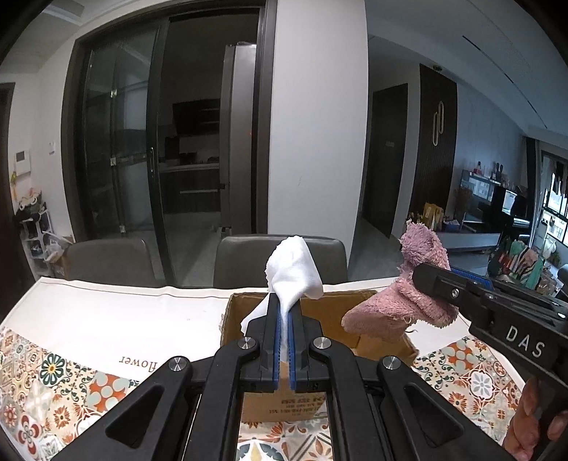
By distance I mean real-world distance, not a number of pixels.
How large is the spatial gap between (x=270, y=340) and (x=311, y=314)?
271mm

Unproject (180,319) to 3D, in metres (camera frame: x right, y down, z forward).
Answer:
(-0.232, 0.196, 0.429)

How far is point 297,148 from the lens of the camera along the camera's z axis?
1210mm

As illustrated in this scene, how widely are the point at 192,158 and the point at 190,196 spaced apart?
1.815 ft

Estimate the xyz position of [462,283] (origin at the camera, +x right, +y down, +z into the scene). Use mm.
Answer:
(96, 27, 90)

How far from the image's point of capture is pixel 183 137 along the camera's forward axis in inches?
104.65

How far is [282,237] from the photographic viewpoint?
2.040 feet

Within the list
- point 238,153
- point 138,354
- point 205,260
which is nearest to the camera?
point 138,354

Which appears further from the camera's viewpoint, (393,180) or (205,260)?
(393,180)

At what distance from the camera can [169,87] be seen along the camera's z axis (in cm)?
222.1

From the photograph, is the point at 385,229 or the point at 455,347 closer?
the point at 455,347

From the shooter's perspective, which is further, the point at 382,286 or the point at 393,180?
the point at 393,180

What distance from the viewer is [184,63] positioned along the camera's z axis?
6.934 ft

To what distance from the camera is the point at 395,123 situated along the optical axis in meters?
2.427

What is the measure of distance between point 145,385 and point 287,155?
1.268 m

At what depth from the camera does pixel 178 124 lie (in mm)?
2556

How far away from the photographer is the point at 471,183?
85.74 inches

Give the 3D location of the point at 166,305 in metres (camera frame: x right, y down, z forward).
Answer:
(-0.287, 0.179, 0.467)

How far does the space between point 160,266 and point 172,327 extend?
1329 mm

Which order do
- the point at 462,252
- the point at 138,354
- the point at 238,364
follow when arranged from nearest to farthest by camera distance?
the point at 238,364 → the point at 138,354 → the point at 462,252

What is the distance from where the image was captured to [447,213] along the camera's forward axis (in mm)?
2347

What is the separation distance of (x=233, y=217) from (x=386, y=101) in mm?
2683

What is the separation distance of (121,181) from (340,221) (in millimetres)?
1531
